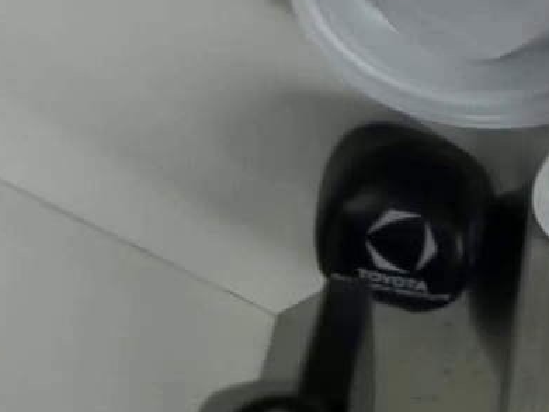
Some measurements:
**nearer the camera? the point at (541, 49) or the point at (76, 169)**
The point at (541, 49).

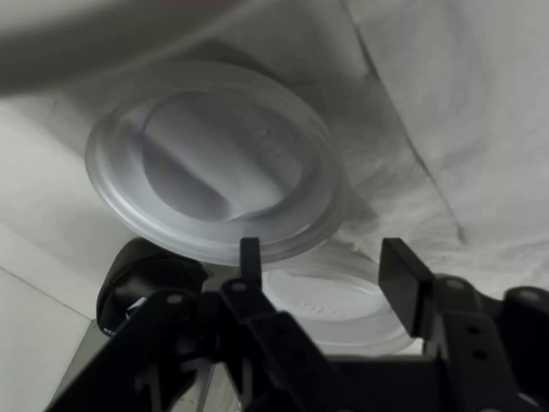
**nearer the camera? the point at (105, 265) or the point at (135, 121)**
The point at (135, 121).

